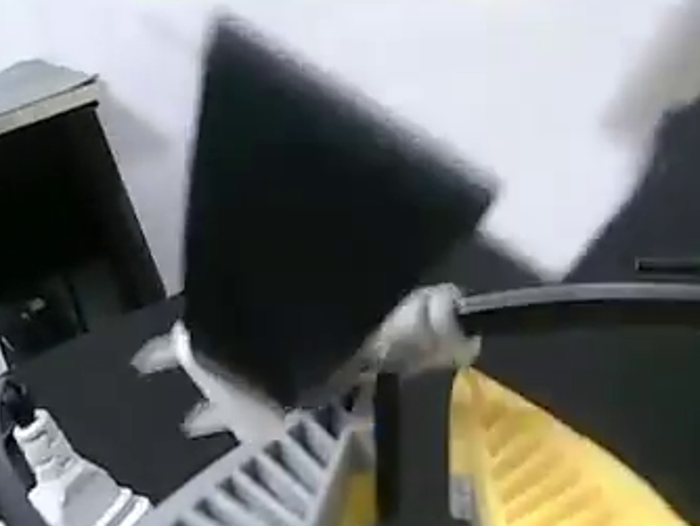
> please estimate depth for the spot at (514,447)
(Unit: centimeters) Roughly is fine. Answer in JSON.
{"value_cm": 12}
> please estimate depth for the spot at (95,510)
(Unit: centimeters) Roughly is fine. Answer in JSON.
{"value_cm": 26}
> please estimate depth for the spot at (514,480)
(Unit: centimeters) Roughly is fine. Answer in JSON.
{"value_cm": 11}
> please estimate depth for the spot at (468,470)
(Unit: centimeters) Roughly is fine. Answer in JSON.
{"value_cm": 11}
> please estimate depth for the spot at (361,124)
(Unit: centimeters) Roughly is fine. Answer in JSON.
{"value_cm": 7}
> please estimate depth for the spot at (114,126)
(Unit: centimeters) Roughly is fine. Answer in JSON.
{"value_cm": 155}
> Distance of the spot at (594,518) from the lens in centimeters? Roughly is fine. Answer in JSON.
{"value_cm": 10}
